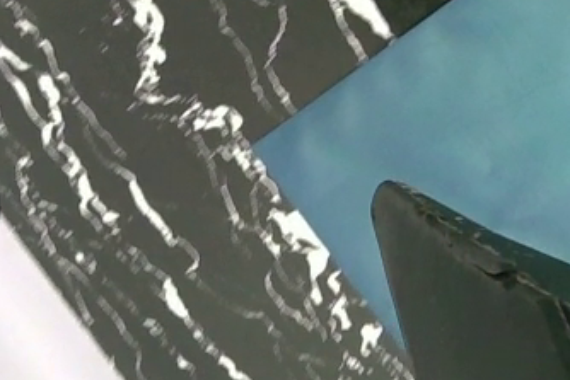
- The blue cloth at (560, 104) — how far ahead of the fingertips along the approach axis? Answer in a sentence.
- In the pointing direction, the distance still to close between the jaws and the blue cloth at (560, 104) is 0.088m.
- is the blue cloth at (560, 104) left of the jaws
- No
